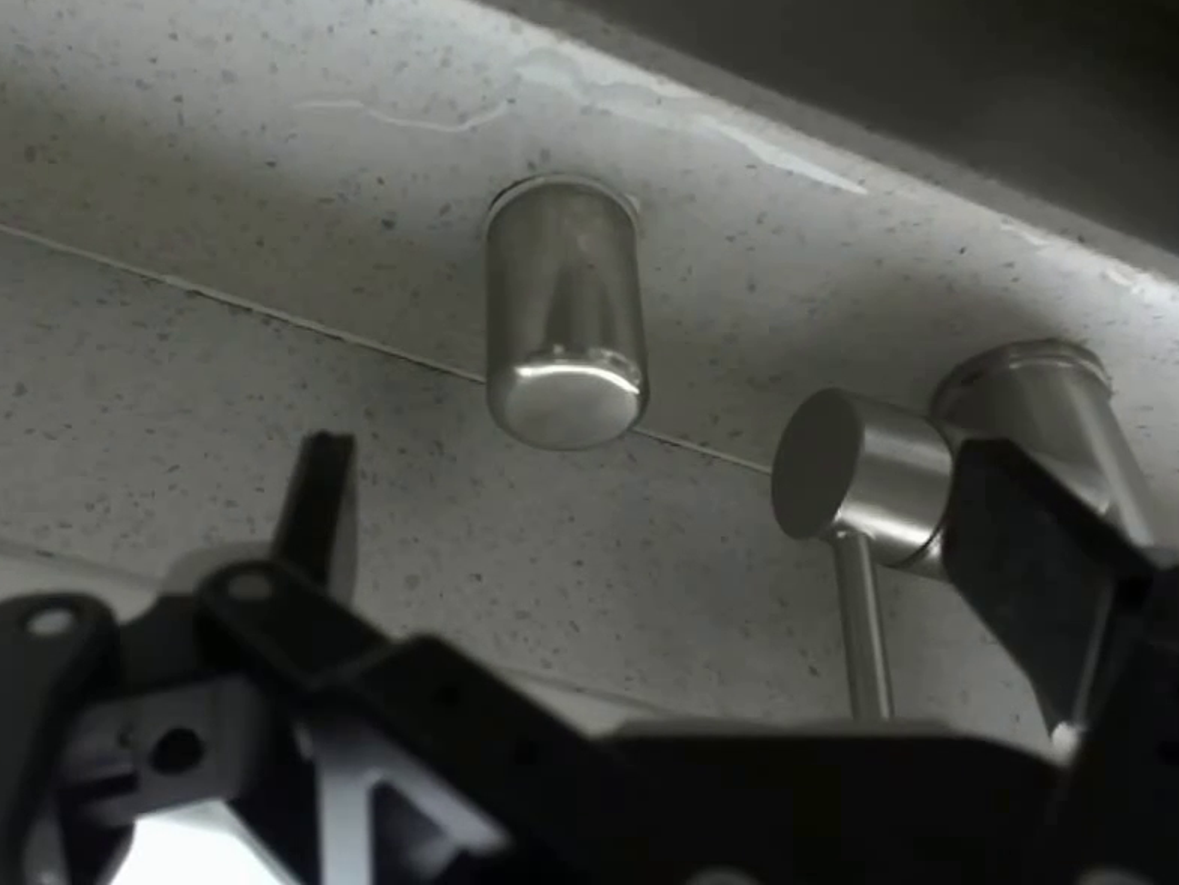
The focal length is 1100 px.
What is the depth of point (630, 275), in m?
0.295
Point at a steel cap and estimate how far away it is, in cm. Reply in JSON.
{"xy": [566, 316], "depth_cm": 27.7}
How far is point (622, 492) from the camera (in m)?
0.360
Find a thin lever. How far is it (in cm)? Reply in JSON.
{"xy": [862, 621], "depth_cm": 28.3}
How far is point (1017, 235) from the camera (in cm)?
31.6
